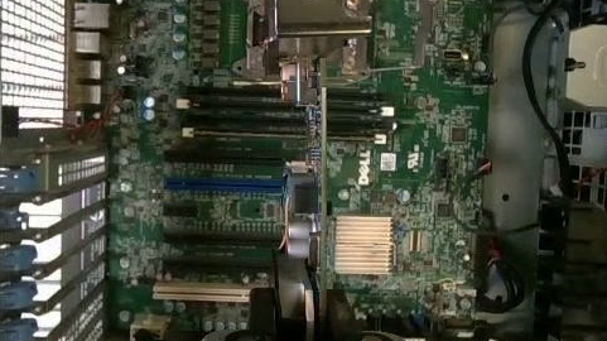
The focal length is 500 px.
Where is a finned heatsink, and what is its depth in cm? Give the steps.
Location: (365, 245)
Endpoints: (335, 245), (394, 245)
Size in pixels = 394 - 335 = 59 px
Real size ~ 4.4 cm
Distance from the camera = focal length * real size / size in pixels = 500 * 4.4 / 59 = 37.3 cm
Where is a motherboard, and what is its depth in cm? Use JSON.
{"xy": [413, 96], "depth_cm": 37.0}
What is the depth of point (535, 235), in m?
0.374
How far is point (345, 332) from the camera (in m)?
0.116
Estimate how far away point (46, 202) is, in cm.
26.9
